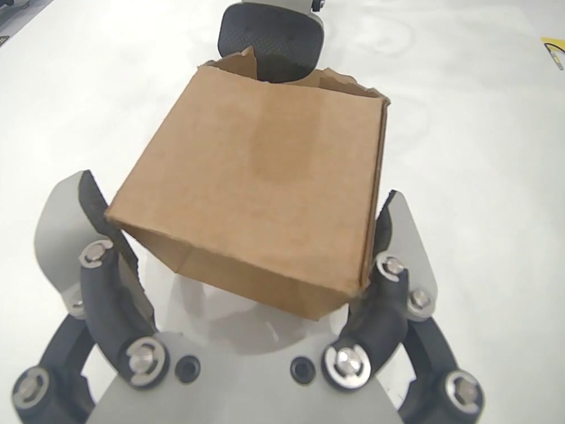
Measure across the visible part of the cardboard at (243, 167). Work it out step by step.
Real size: about 8.3 cm
Edges: (154, 136), (374, 214)
Size in pixels = sqrt((374 - 154)^2 + (214 - 136)^2) = 233 px
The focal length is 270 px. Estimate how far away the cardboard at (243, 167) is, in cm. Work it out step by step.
Distance = focal length * real size / size in pixels = 270 * 8.3 / 233 = 9.6 cm
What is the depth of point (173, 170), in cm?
9.5
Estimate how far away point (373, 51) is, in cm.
24.9
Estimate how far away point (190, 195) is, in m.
0.089
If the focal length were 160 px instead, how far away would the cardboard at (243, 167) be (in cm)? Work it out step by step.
Distance = focal length * real size / size in pixels = 160 * 8.3 / 233 = 5.7 cm
